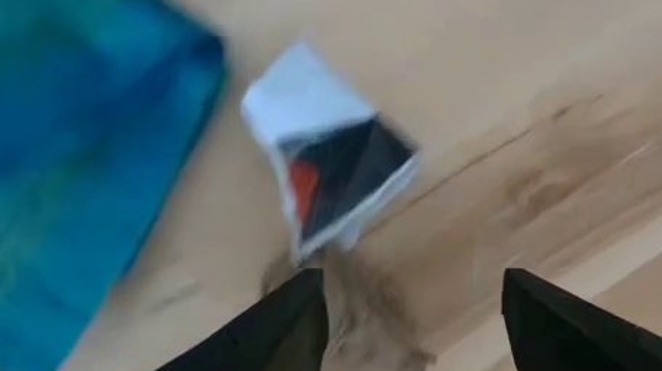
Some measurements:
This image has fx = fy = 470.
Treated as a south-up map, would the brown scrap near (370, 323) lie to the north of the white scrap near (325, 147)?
Yes
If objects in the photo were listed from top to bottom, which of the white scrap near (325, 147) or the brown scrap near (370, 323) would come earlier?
The white scrap
